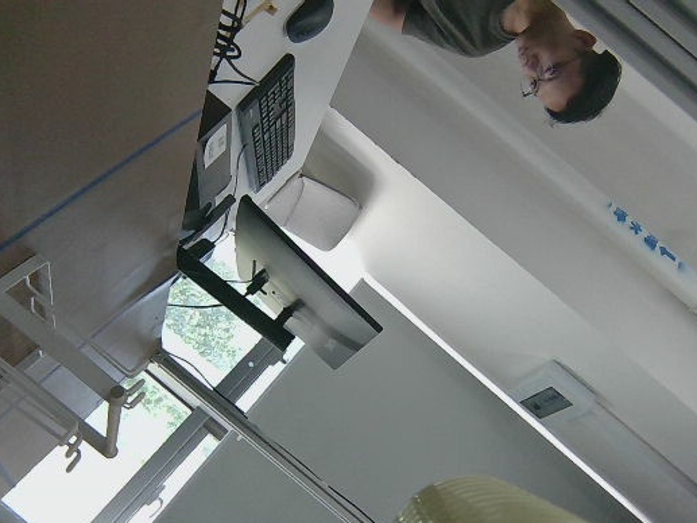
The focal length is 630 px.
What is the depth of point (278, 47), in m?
1.08
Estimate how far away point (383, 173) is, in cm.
240.5
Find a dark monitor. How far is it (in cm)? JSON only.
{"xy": [316, 310], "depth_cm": 114.7}
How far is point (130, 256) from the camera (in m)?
0.89
